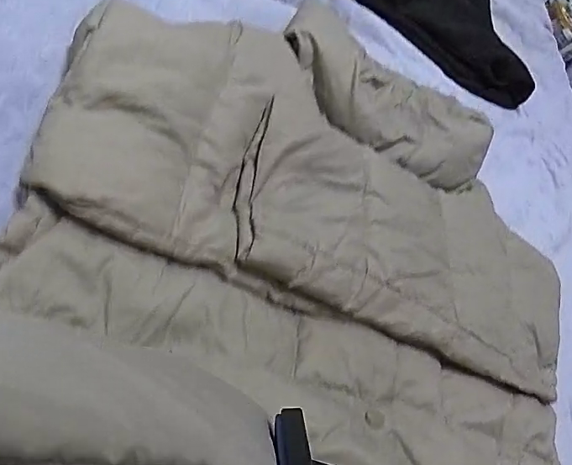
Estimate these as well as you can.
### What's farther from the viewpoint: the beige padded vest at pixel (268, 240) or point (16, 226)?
That would be the beige padded vest at pixel (268, 240).

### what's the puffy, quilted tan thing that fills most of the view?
a padded jacket or vest

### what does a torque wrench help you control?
how tightly a bolt is turned

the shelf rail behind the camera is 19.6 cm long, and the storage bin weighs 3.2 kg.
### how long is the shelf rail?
the shelf rail is 19.6 cm long.

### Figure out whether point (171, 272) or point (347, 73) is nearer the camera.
Point (171, 272) is closer.

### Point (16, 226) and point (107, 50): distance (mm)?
Around 130 mm, point to point.

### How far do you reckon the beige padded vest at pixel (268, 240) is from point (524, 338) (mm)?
Close to 293 mm.

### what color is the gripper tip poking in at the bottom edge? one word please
black

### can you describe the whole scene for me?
a beige quilted garment is spread out over a pale, whitish cloth surface, with part of it folded over. a dark piece of fabric that looks like a sock lies near the top right, and a black gripper tip pokes in from the bottom.

